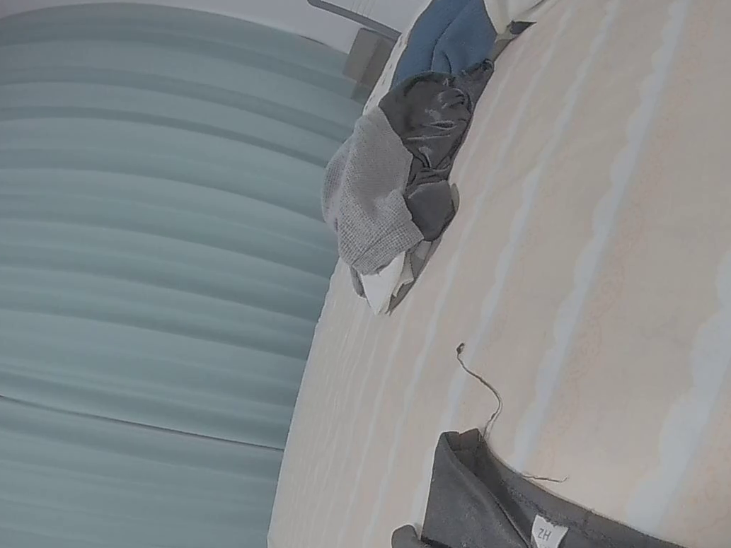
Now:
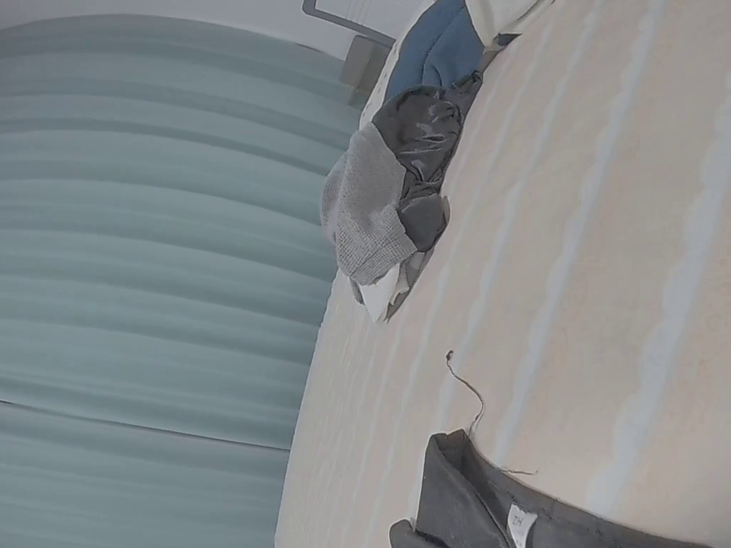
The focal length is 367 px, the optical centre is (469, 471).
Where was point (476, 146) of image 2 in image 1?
[489, 131]
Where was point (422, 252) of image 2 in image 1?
[429, 240]
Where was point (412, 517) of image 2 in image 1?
[417, 522]
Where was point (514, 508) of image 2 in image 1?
[539, 519]
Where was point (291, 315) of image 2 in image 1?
[291, 310]
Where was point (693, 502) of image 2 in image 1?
out of view
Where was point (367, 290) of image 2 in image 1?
[369, 280]
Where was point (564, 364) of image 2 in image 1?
[598, 358]
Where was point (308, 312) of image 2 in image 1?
[308, 308]
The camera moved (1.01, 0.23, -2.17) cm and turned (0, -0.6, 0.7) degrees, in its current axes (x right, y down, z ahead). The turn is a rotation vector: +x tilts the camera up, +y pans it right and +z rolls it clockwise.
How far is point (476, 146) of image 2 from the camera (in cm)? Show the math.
Same point in image 1: (489, 131)
Lens distortion: too large to triangulate
Depth by eye ~ 29.4 cm
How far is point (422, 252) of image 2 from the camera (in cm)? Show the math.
Same point in image 1: (429, 240)
Lens distortion: too large to triangulate
Depth by eye ~ 34.4 cm
